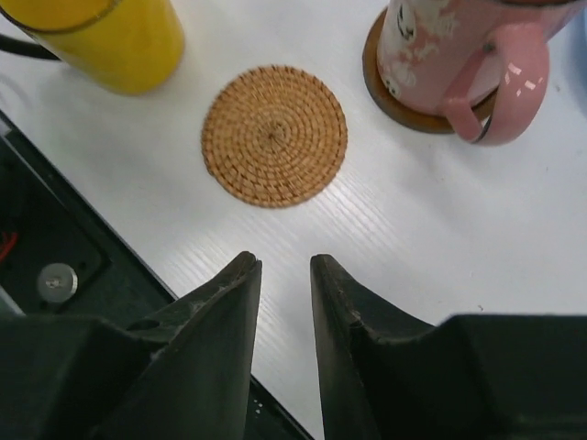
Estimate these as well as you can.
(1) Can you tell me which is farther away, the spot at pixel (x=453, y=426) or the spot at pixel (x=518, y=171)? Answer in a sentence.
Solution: Between the spot at pixel (x=453, y=426) and the spot at pixel (x=518, y=171), the one lying at greater depth is the spot at pixel (x=518, y=171).
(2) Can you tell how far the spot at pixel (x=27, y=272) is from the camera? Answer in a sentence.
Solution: The z-distance from the camera to the spot at pixel (x=27, y=272) is 26 cm.
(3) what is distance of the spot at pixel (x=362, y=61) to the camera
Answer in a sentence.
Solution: The camera sees the spot at pixel (x=362, y=61) at a depth of 27 cm.
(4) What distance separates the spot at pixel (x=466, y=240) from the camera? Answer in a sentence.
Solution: The distance between the lens and the spot at pixel (x=466, y=240) is 25 cm.
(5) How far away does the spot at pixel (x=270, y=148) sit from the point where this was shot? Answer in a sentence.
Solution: The distance between the camera and the spot at pixel (x=270, y=148) comes out to 26 cm.
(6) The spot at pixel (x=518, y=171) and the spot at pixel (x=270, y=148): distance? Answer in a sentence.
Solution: The spot at pixel (x=518, y=171) and the spot at pixel (x=270, y=148) are 18 cm apart.
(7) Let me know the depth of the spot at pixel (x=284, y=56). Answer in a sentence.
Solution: The distance between the camera and the spot at pixel (x=284, y=56) comes out to 28 cm.
